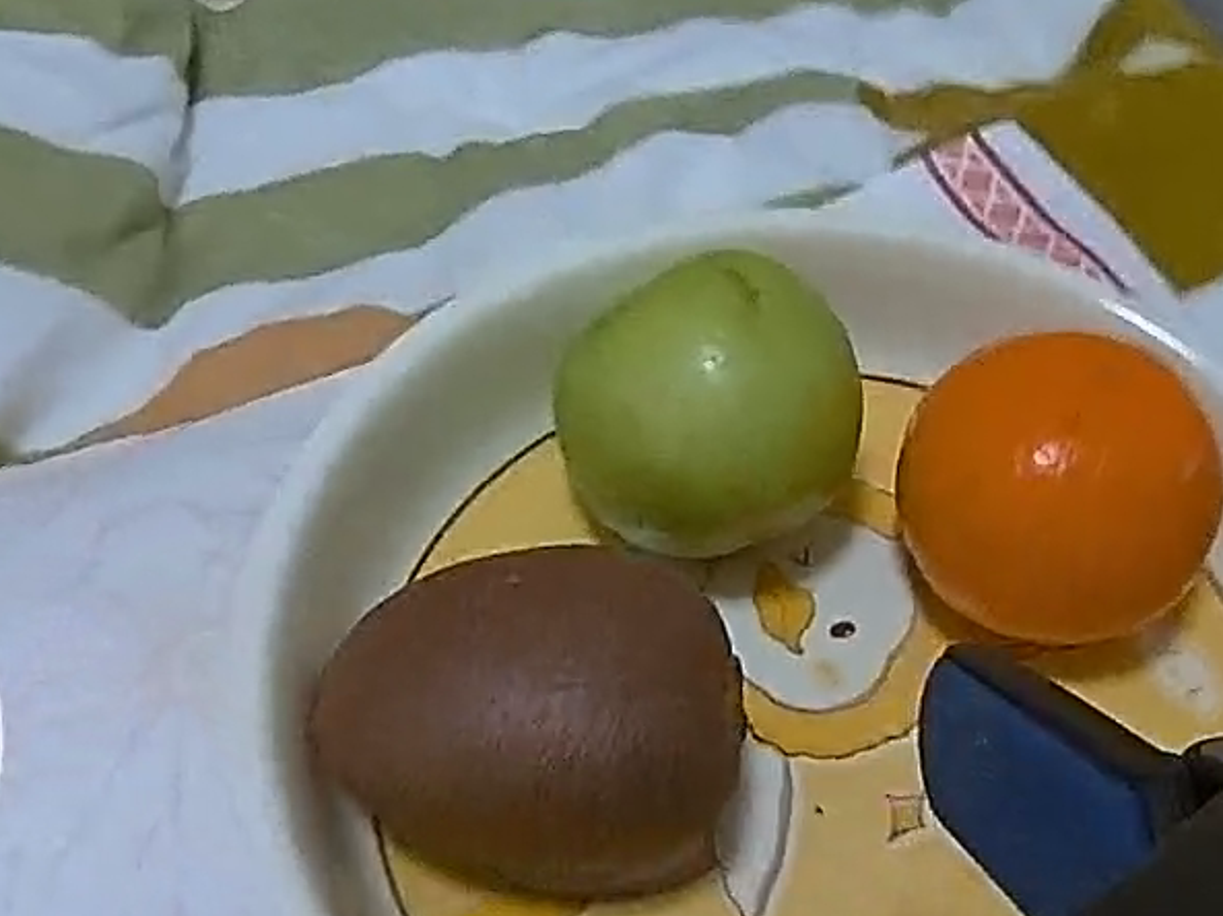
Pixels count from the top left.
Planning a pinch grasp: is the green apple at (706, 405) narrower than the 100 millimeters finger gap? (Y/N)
Y
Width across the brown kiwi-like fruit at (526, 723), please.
65 millimeters
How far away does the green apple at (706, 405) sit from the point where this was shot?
249 millimeters
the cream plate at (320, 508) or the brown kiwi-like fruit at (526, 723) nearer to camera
the brown kiwi-like fruit
